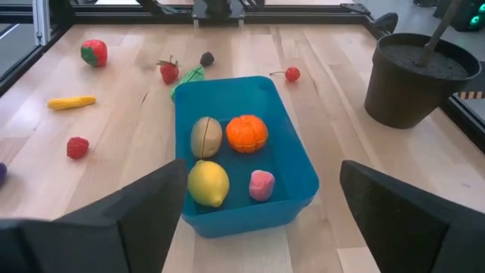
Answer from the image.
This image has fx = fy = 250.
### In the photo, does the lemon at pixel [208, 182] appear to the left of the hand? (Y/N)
Y

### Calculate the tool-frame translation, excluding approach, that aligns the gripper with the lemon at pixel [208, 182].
4.3 cm to the left; 7.5 cm down

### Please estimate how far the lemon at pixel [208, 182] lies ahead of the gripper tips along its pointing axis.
12.0 cm

